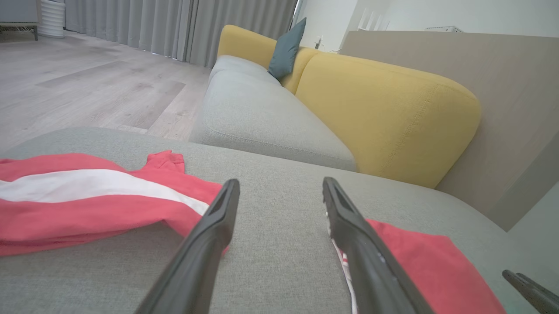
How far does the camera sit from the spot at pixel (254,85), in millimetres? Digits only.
1156
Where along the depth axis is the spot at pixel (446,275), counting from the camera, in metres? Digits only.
0.236
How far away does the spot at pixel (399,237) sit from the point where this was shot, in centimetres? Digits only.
24.5
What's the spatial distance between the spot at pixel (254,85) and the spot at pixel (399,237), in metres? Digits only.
1.086
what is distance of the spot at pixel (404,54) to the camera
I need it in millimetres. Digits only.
1123
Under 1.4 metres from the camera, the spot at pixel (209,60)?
no
